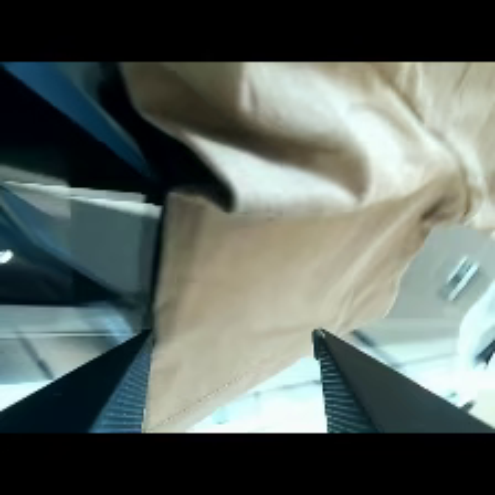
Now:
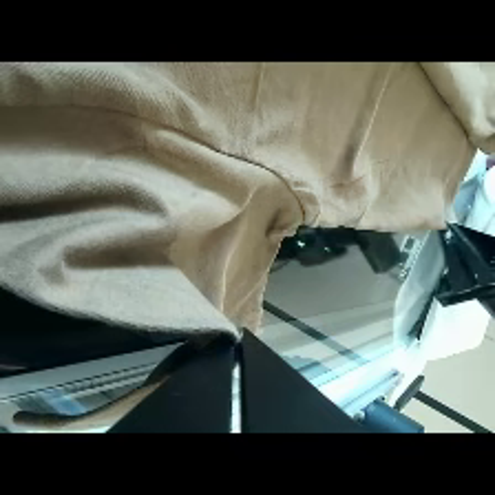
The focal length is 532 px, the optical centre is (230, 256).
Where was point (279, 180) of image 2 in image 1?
[458, 167]
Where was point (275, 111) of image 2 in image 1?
[473, 95]
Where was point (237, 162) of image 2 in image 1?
[433, 139]
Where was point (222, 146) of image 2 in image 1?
[426, 119]
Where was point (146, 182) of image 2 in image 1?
[363, 141]
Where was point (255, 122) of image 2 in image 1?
[456, 102]
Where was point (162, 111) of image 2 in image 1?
[396, 70]
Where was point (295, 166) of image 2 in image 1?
[471, 158]
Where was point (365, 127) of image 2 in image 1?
out of view
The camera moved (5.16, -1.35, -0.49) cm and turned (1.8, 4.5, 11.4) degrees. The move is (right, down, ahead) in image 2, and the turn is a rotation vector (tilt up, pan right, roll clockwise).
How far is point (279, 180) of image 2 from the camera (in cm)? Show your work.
Match in image 1: (458, 167)
Lens distortion: small
Corrected for the turn = (458, 167) rotated by (-1.8, -4.5, -11.4) degrees = (390, 149)
Parallax in x = 390 − 279 = 111 px
Pixels from centre = 390 − 230 = 160 px
Depth = (focal length × move right − pixels from centre × move ahead) / parallax = (532 × 5.16 − 160 × (-0.49)) / 111 = (2745.12 − (-78.4)) / 111 = 2823.52 / 111 = 25.4 cm
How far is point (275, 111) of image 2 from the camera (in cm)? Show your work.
Match in image 1: (473, 95)
Lens distortion: small
Corrected for the turn = (473, 95) rotated by (-1.8, -4.5, -11.4) degrees = (389, 78)
Parallax in x = 389 − 275 = 114 px
Pixels from centre = 389 − 230 = 159 px
Depth = (focal length × move right − pixels from centre × move ahead) / parallax = (532 × 5.16 − 159 × (-0.49)) / 114 = (2745.12 − (-77.91)) / 114 = 2823.03 / 114 = 24.8 cm
